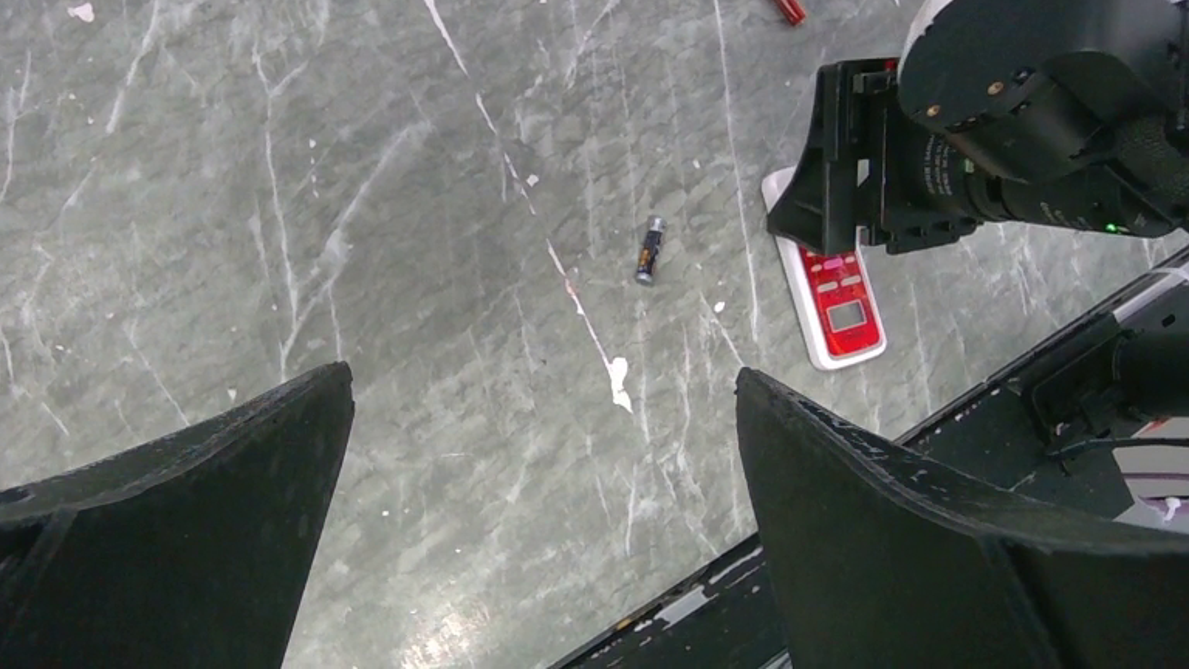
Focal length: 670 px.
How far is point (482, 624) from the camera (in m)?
0.362
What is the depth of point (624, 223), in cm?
41.9
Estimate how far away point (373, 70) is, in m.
0.394
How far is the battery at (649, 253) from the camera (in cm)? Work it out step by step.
Actual size ≈ 4.4 cm
Opposite edges: (643, 283), (657, 216)
Apparent size = √((657 - 643)² + (283 - 216)²) = 68 px
Distance = focal length · actual size / apparent size = 670 · 4.4 / 68 = 43.4 cm
